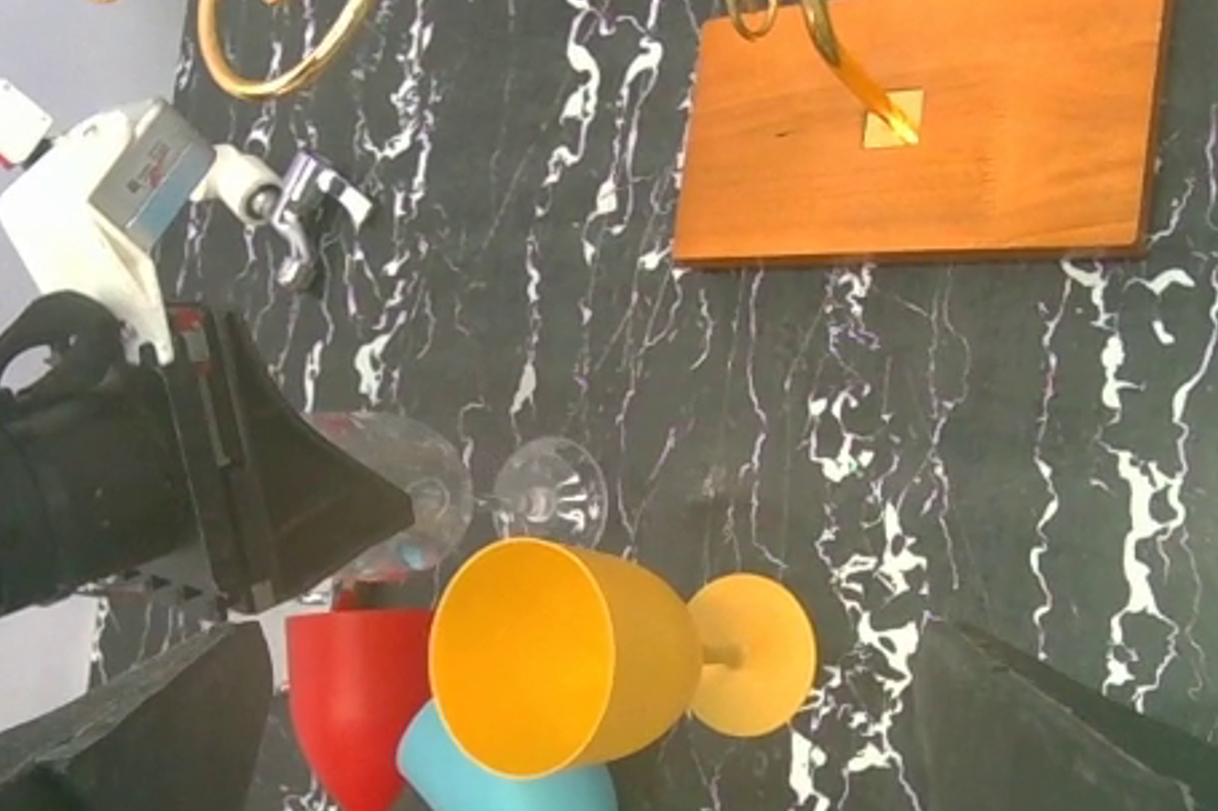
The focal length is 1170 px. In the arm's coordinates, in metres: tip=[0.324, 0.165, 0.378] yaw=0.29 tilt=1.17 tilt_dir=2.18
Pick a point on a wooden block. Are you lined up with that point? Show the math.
Wooden block: at (1023, 44)
Going straight down, the gripper lands at: (1148, 683)
Gap right in the image ≈ -0.018 m
Gap up in the image ≈ 0.258 m
Image right, in the arm's axes = (cos(yaw), sin(yaw)) = (cos(0.29), sin(0.29)) = (0.958, 0.286)
Image up, in the arm's axes = (-sin(yaw), cos(yaw)) = (-0.286, 0.958)
Move = gap right × image right + gap up × image up = -0.018 × (0.958, 0.286) + 0.258 × (-0.286, 0.958) = (-0.091, 0.242) m
Goal = tip + move = (0.324, 0.165) + (-0.091, 0.242) = (0.233, 0.407) m
Length of the move = √((-0.091)² + 0.242²) = 0.259 m
Lined up (within 0.02 m)? 0.259 ≥ 0.02, so no
